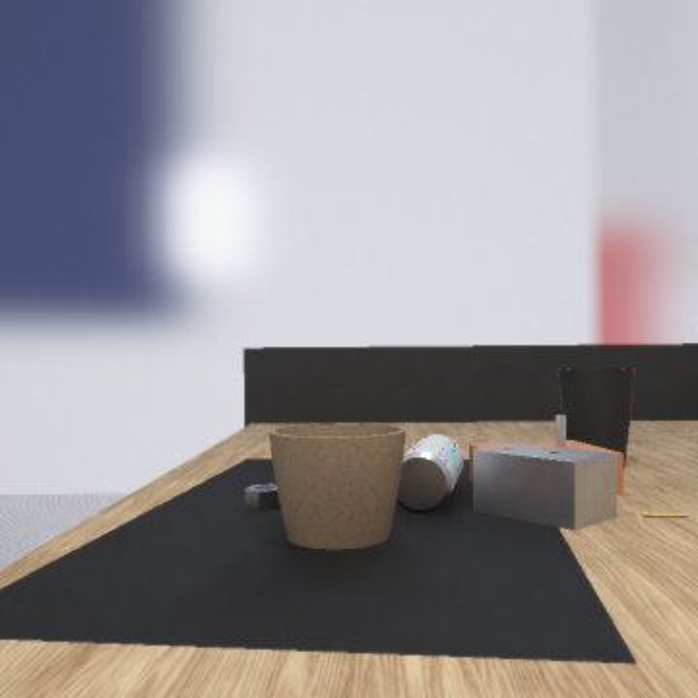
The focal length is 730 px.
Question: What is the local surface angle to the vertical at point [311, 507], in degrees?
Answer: ~11°.

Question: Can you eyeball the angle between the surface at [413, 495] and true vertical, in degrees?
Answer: ~1°.

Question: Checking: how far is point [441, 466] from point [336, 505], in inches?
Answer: ~5.3 inches.

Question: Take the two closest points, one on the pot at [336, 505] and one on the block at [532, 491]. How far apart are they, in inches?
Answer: ~3.5 inches.

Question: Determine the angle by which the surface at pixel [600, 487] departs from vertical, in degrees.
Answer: ~0°.

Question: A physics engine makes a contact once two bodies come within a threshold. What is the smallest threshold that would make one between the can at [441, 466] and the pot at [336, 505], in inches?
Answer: ~1.4 inches.

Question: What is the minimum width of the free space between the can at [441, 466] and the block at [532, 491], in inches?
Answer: ~0.6 inches.

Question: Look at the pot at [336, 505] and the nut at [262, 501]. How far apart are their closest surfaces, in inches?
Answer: ~2.5 inches.

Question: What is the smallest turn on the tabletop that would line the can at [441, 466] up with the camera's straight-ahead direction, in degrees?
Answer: ~13°.

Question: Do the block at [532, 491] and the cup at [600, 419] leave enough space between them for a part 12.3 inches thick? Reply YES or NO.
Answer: NO.

